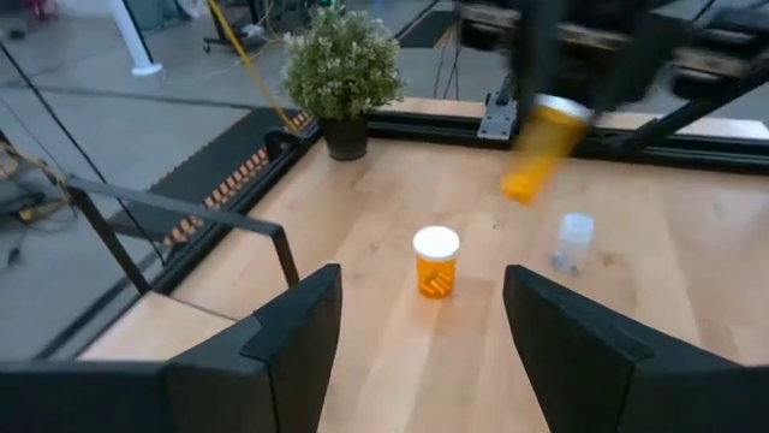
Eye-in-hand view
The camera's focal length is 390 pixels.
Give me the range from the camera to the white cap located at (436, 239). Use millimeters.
385 mm
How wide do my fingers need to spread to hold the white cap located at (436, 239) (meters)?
0.044 m
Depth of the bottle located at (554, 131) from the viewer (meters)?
0.217 m
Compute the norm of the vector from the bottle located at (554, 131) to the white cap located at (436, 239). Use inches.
7.4 in
